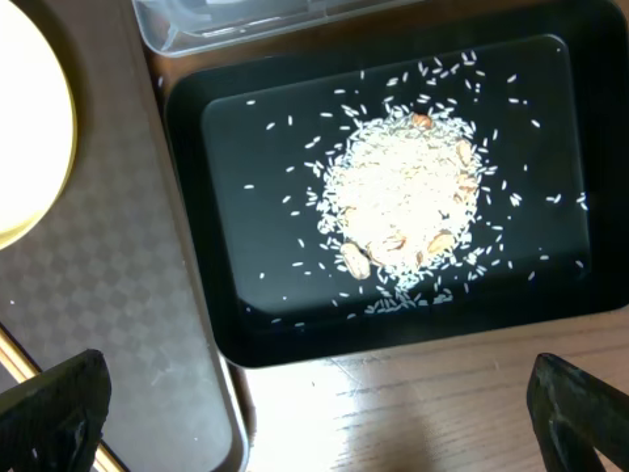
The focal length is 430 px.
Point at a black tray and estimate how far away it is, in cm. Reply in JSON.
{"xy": [557, 43], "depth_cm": 27.4}
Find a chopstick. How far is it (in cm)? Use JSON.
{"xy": [21, 367], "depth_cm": 31.6}
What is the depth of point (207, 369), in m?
0.311
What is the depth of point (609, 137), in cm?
26.3
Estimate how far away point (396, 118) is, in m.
0.284
